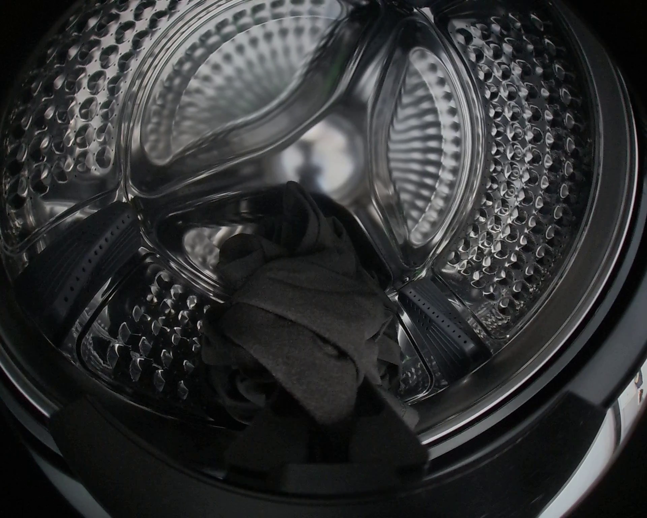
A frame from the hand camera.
Question: camera-to-pixel x=182, y=233 minus camera-to-pixel x=242, y=141?
Answer: 56 mm

Question: Looking at this photo, is pixel x=323, y=98 or pixel x=359, y=170 farther from where the picture was taken?
Answer: pixel x=359, y=170

Question: Is the distance from the camera to pixel x=202, y=281 greater than the distance to pixel x=383, y=204?
Answer: yes

